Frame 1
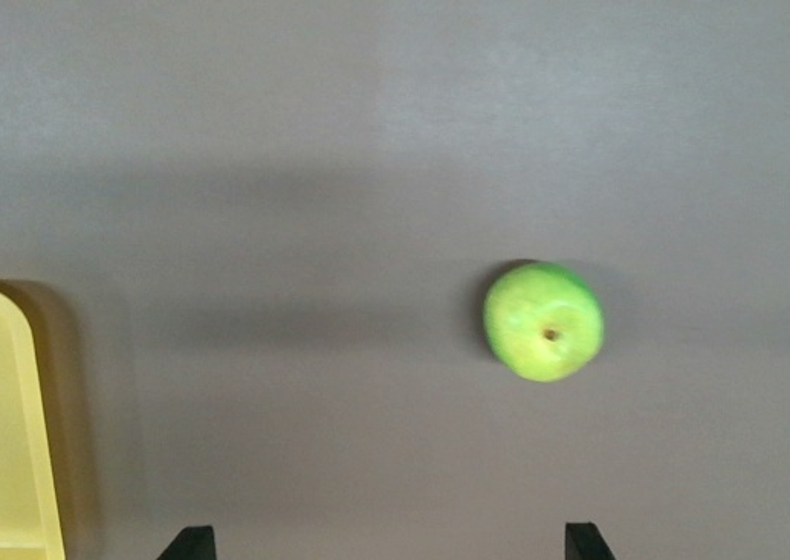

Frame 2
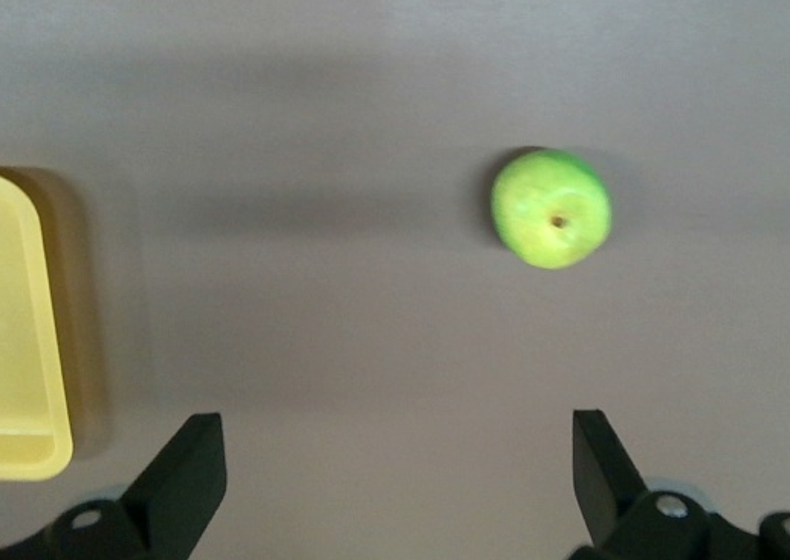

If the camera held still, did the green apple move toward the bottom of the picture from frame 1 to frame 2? No
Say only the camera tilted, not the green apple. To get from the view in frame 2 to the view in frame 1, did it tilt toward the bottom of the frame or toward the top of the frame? Toward the top of the frame
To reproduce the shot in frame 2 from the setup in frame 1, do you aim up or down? Down
